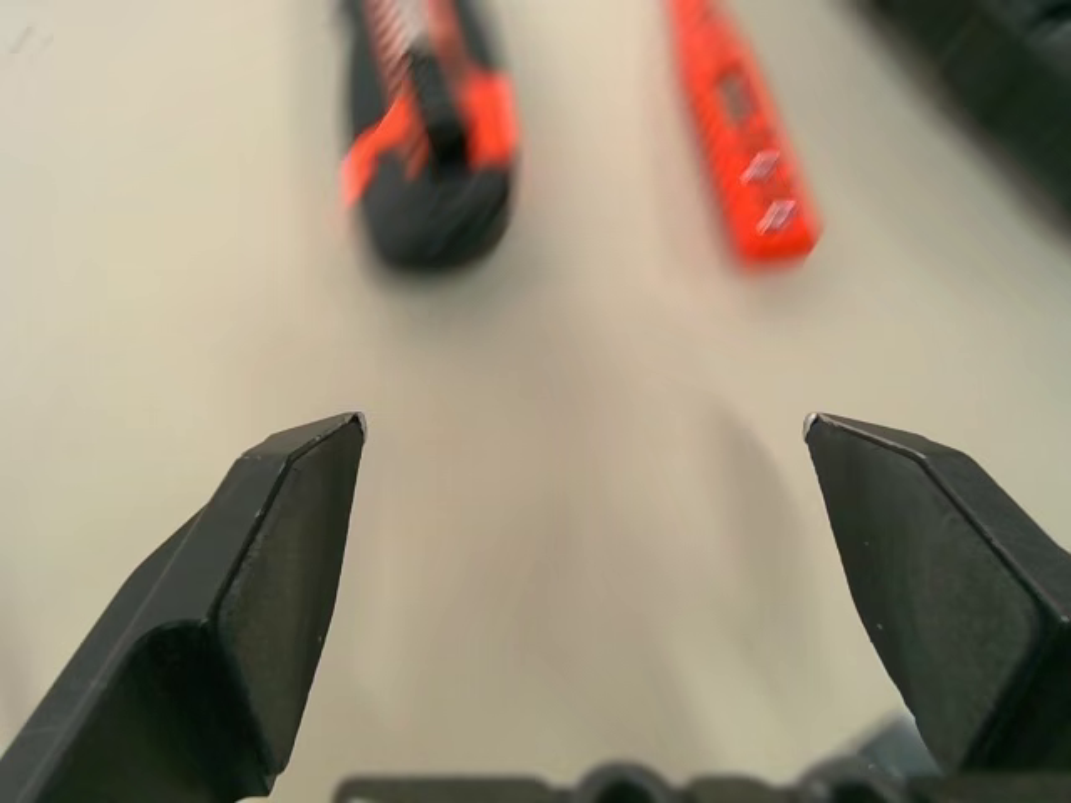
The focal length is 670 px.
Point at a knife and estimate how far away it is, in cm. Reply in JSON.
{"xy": [425, 153], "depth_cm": 13.7}
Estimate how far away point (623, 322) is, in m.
0.144
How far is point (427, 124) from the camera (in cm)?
13.8
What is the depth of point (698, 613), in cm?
12.1
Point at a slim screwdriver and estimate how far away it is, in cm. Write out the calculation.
Pixel: (735, 141)
Edges: (699, 140), (777, 116)
Apparent size = √((777 − 699)² + (140 − 116)²) = 82 px
True size ≈ 1.8 cm
Distance from the camera = focal length × true size ÷ apparent size = 670 × 1.8 ÷ 82 = 14.7 cm
